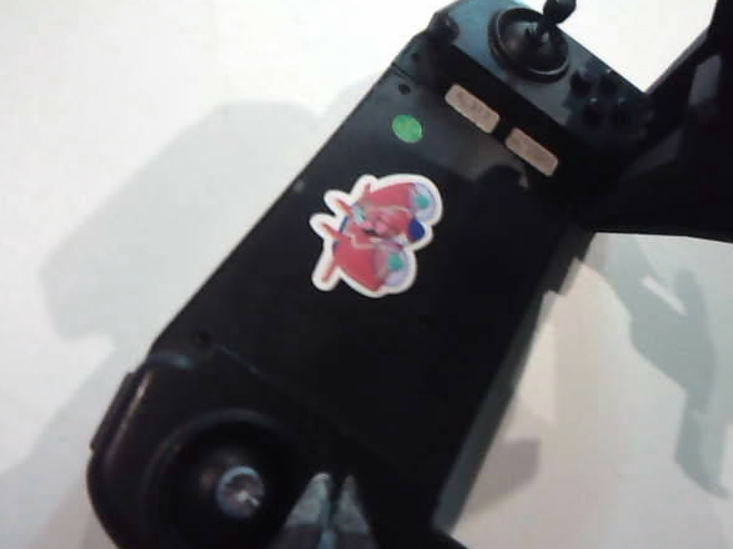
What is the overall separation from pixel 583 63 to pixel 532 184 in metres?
0.052

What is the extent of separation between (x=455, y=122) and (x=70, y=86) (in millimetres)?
122

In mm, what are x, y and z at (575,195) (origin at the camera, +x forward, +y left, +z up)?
(201, -75, 28)

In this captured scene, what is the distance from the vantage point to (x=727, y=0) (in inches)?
6.74

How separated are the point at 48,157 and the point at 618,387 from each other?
21.0 cm

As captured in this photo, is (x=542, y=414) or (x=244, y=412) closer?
(x=244, y=412)

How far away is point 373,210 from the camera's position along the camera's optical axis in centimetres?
17.3

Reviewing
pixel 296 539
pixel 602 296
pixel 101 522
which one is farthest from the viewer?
pixel 602 296

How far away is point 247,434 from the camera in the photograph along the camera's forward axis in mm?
131

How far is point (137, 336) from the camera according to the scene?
16.3 centimetres

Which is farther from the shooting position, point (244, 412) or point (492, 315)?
point (492, 315)

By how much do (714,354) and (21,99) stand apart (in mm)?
274

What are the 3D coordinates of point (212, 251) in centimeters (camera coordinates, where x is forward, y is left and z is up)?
(17.8, 4.7, 0.7)

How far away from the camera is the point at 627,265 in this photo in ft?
0.778

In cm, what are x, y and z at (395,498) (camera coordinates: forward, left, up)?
(14.0, -0.7, -5.5)

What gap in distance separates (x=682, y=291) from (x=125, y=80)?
233mm

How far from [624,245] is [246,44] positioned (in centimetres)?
17.2

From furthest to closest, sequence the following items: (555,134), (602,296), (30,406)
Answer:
(602,296), (555,134), (30,406)

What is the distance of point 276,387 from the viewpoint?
13.9 centimetres

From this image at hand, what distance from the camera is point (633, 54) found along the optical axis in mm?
283

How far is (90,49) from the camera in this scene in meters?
0.184

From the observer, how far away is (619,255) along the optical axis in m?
0.237

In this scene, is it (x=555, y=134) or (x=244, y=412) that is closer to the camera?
(x=244, y=412)
